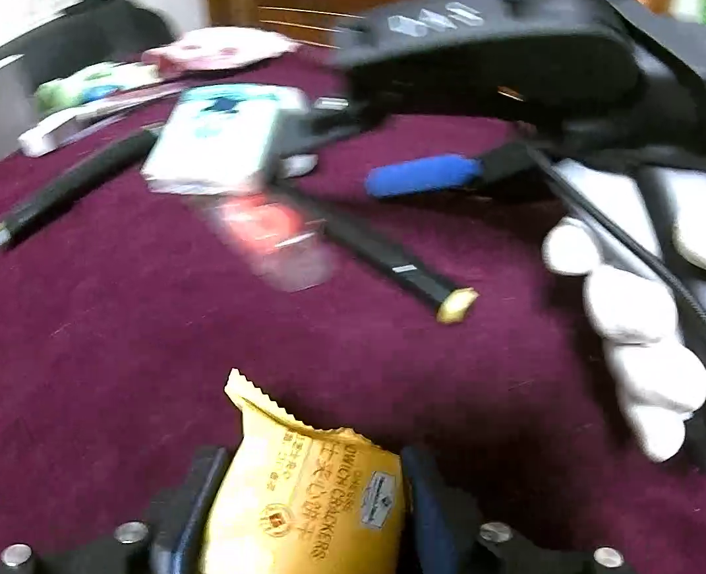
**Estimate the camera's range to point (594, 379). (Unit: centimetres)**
15.3

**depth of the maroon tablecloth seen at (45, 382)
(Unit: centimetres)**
13.3

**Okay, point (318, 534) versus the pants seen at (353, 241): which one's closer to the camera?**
no pants visible

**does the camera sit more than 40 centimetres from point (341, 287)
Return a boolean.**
false

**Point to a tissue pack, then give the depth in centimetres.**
(216, 144), 18.1 centimetres

